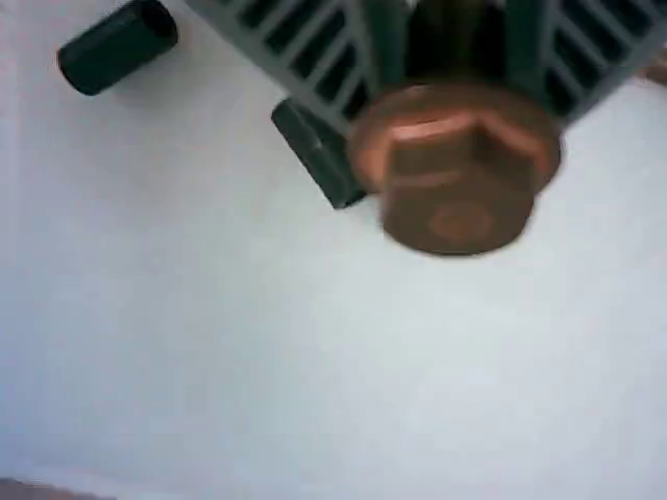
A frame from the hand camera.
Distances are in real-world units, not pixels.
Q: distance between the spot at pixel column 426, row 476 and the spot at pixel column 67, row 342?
21.7 cm
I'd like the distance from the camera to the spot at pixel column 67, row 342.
24.9 cm
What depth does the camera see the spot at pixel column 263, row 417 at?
26.6 cm
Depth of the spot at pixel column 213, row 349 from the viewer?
26.7 cm
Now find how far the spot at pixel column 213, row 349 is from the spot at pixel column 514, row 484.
20.4 cm
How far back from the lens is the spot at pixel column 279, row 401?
27.0 cm
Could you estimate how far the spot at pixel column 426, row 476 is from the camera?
28.2 cm
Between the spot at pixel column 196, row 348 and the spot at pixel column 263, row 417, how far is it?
5.4 cm
